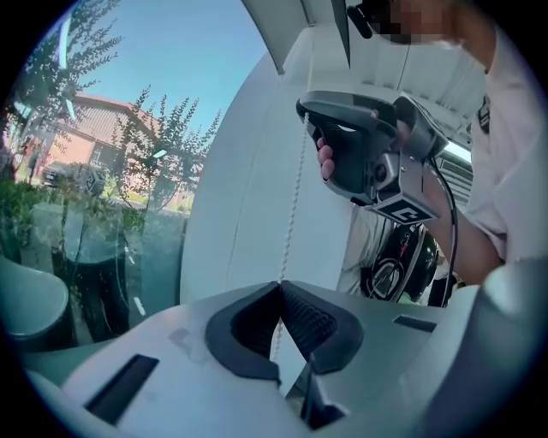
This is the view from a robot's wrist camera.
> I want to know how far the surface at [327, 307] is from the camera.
about 61 millimetres
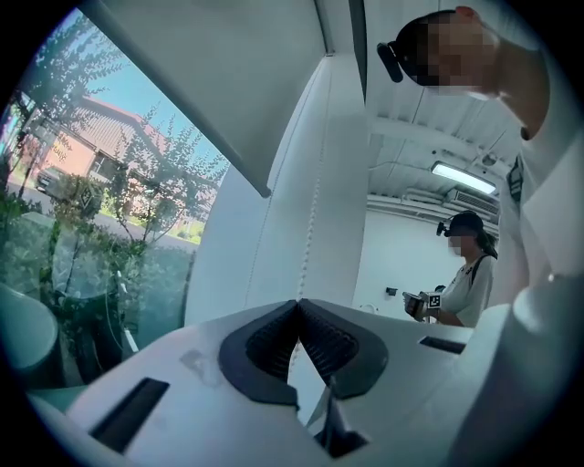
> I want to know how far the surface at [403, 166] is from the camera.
about 1680 millimetres
